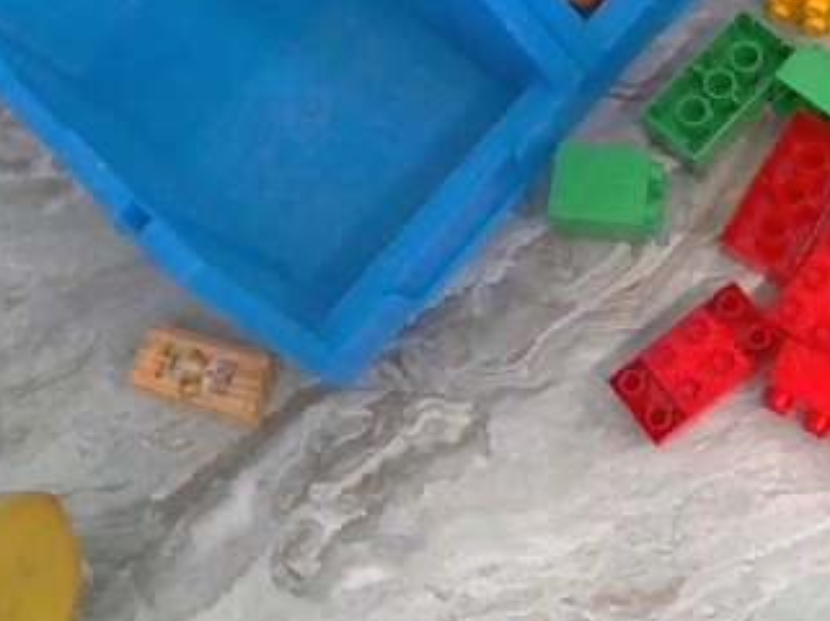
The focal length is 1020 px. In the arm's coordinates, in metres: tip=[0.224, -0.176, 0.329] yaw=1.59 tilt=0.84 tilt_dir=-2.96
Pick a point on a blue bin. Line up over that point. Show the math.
Blue bin: at (270, 21)
Where the gripper would land: (722, 565)
Gap right in the image ≈ -0.202 m
Gap up in the image ≈ 0.243 m
Image right, in the arm's axes = (cos(yaw), sin(yaw)) = (cos(1.59), sin(1.59)) = (-0.019, 1.000)
Image up, in the arm's axes = (-sin(yaw), cos(yaw)) = (-1.000, -0.019)
Move = gap right × image right + gap up × image up = -0.202 × (-0.019, 1.000) + 0.243 × (-1.000, -0.019) = (-0.239, -0.207) m
New position = tip + move = (0.224, -0.176) + (-0.239, -0.207) = (-0.015, -0.383) m
Distance to move = √((-0.239)² + (-0.207)²) = 0.316 m
Lined up to begin with (within 0.02 m)? 0.316 ≥ 0.02, so no
